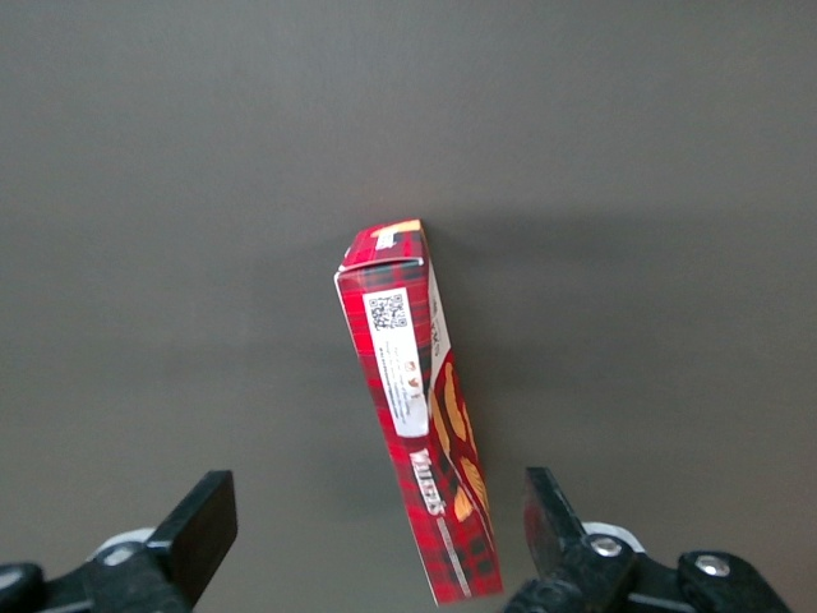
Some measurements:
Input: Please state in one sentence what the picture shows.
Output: The picture shows a red plaid carton on a plain grey surface, with black gripper fingers at the lower left and lower right.
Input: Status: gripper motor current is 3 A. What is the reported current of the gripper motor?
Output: 3 A
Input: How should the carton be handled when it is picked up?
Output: Grip its sides gently, without crushing it.
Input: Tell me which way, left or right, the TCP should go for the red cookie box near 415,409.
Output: Right, no doubt.
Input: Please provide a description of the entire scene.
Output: A narrow, red plaid carton with a white label and pictures of golden-brown baked goods lies on a plain grey surface. Two black gripper fingers with metal screws extend into view from the lower corners. A soft shadow falls across the surface around the carton.
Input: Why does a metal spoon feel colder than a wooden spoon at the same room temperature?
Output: Metal conducts heat away from the hand faster than wood does.
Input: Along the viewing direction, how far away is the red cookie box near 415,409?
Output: It's 24.2 centimeters away.
